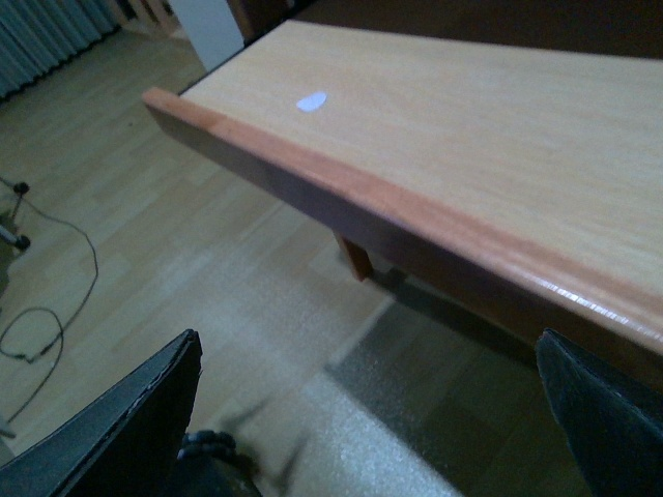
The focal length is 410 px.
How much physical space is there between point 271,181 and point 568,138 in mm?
177

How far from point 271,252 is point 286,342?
0.323 metres

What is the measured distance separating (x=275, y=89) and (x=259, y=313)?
0.816 meters

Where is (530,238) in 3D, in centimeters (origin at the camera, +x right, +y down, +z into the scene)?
(9.2, -0.7, 19.1)

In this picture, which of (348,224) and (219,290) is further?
(219,290)

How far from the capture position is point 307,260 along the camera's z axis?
117.3 cm

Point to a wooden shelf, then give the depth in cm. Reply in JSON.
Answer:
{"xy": [445, 135], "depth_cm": 25.4}

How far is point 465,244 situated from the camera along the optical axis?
0.556 feet

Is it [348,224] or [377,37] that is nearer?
[348,224]

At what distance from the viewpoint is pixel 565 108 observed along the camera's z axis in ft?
0.781

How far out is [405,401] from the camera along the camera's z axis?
844mm

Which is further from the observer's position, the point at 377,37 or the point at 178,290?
the point at 178,290

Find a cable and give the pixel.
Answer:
(95, 268)

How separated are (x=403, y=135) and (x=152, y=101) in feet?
0.770

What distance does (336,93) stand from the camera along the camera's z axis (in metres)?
0.325

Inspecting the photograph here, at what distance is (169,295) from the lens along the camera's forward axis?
1271 millimetres

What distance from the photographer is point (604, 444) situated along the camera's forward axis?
80mm

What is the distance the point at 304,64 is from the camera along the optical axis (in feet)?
1.230

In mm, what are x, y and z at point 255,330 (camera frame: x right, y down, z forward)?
(-198, 201, 1072)
